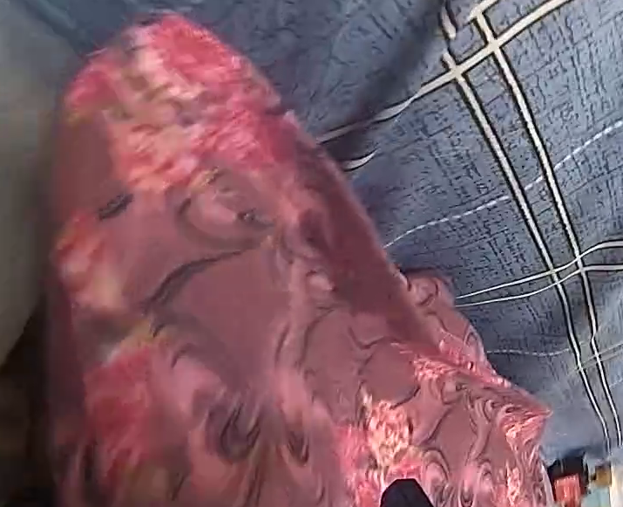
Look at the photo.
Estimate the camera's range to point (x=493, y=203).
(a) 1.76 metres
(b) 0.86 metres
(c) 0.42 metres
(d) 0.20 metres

(d)

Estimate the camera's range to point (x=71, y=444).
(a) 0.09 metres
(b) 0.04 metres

(a)

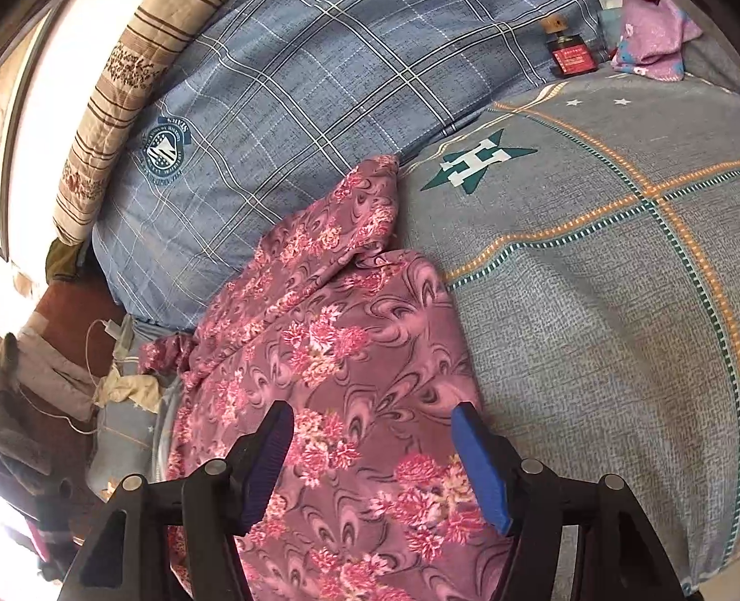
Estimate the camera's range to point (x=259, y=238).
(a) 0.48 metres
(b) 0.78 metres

(a)

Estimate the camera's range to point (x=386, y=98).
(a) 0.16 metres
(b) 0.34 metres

(b)

